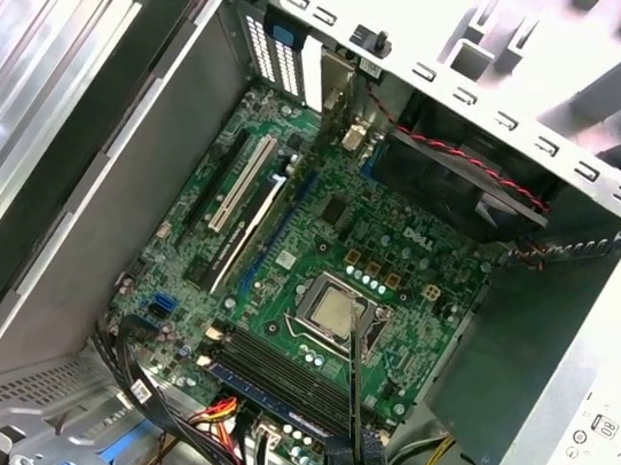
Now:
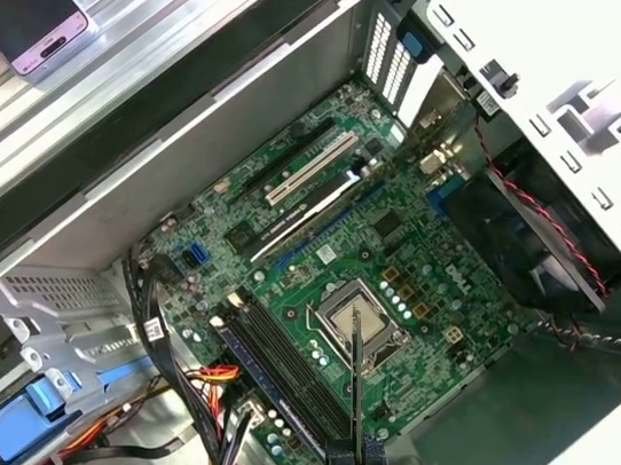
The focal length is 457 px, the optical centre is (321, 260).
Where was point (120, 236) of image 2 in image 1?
[82, 313]
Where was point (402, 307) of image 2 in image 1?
[375, 284]
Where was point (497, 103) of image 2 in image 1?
[377, 65]
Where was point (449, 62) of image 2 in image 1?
[325, 40]
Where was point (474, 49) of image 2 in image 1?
[337, 22]
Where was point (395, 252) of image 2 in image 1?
[351, 234]
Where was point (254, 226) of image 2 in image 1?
[208, 257]
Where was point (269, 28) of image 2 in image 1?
[138, 68]
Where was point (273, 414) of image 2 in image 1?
[288, 428]
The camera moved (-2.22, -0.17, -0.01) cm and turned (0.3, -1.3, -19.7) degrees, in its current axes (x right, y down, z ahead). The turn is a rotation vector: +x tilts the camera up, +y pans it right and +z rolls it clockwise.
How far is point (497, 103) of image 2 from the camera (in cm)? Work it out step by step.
Same point in image 1: (377, 65)
Lens distortion: small
Without the rotation = (377, 65) rotated by (-0.3, 1.3, 19.7) degrees = (450, 99)
Disparity in x = 450 − 497 = -47 px
Pixels from centre = 450 − 321 = 129 px
Depth = (focal length × move right − pixels from centre × move ahead) / disparity = (457 × (-2.22) − 129 × (-0.01)) / (-47) = (-1014.54 − (-1.29)) / (-47) = -1013.25 / (-47) = 21.6 cm
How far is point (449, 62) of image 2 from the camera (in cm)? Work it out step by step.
Same point in image 1: (325, 40)
Lens distortion: small
Without the rotation = (325, 40) rotated by (-0.3, 1.3, 19.7) degrees = (409, 58)
Disparity in x = 409 − 449 = -40 px
Pixels from centre = 409 − 321 = 88 px
Depth = (focal length × move right − pixels from centre × move ahead) / disparity = (457 × (-2.22) − 88 × (-0.01)) / (-40) = (-1014.54 − (-0.88)) / (-40) = -1013.66 / (-40) = 25.3 cm
